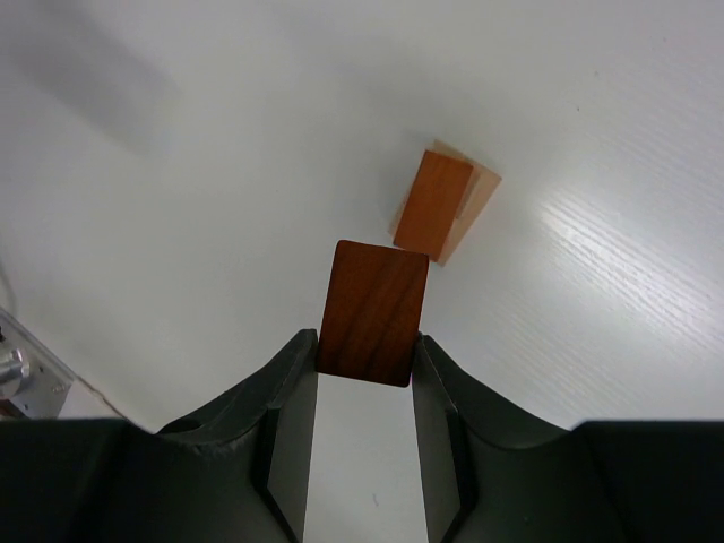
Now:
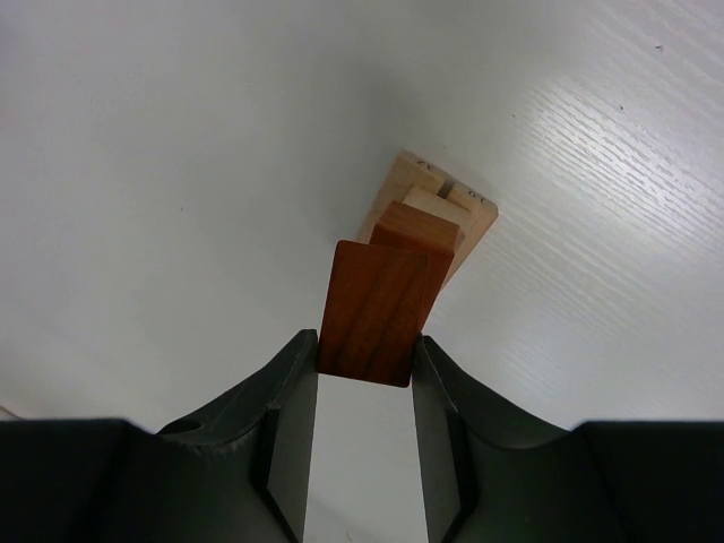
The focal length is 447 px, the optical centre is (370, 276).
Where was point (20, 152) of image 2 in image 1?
[165, 153]
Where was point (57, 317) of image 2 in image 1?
[154, 286]
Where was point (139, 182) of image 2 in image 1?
[248, 171]
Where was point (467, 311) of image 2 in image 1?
[481, 260]
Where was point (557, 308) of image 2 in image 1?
[546, 253]
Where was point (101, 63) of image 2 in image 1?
[239, 91]
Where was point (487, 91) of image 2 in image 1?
[491, 101]
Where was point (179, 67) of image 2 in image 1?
[292, 92]
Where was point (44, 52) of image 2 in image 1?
[202, 86]
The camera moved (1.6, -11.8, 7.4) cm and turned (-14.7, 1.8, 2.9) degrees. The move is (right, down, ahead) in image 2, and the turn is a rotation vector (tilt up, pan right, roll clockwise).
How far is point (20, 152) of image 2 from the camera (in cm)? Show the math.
Match in image 1: (165, 153)
Lens distortion: small
Without the rotation = (165, 153) rotated by (14.7, -1.8, -2.9) degrees = (114, 27)
Parallax in y = 27 − 152 = -125 px
Pixels from centre = 27 − 276 = -249 px
Depth = (focal length × move down − pixels from centre × move ahead) / parallax = (447 × (-11.8) − (-249) × 7.4) / (-125) = (-5274.6 − (-1842.6)) / (-125) = -3432 / (-125) = 27.5 cm
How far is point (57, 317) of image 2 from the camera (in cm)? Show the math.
Match in image 1: (154, 286)
Lens distortion: small
Without the rotation = (154, 286) rotated by (14.7, -1.8, -2.9) degrees = (129, 181)
Parallax in y = 181 − 317 = -136 px
Pixels from centre = 181 − 276 = -95 px
Depth = (focal length × move down − pixels from centre × move ahead) / parallax = (447 × (-11.8) − (-95) × 7.4) / (-136) = (-5274.6 − (-703)) / (-136) = -4571.6 / (-136) = 33.6 cm
